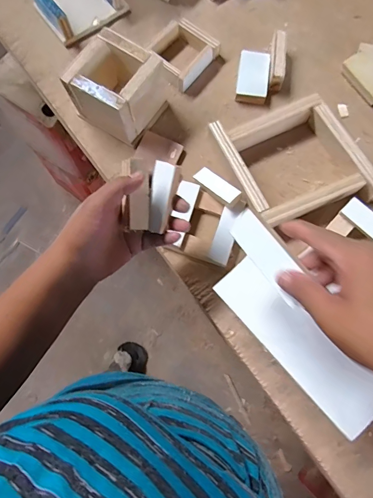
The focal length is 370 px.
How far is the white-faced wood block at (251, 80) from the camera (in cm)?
53.8
